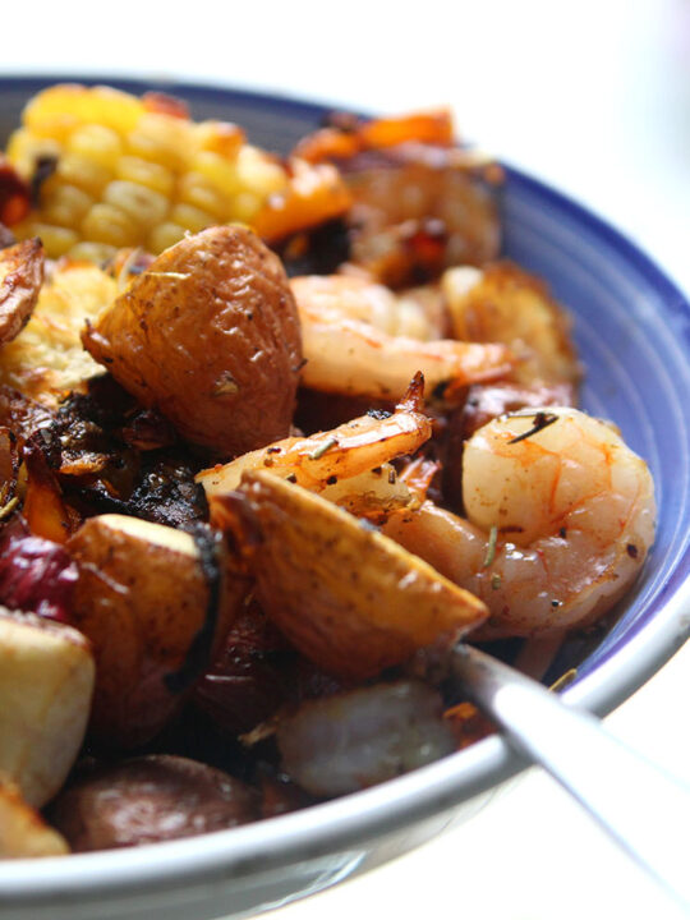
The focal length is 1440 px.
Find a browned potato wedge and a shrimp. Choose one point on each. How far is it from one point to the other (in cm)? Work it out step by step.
Browned potato wedge: pixel (339, 580), depth ≈ 19.7 cm
Shrimp: pixel (539, 523), depth ≈ 22.8 cm
Gap in the image plane ≈ 3.2 cm
Depth gap = 22.8 − 19.7 = 3.1 cm
Total distance = √(gap in the image plane² + depth gap²) = √(3.2² + 3.1²) = 4.5 cm
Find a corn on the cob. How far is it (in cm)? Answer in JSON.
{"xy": [153, 174], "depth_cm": 31.3}
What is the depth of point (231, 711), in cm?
21.1
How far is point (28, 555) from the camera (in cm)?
20.0
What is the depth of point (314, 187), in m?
0.316
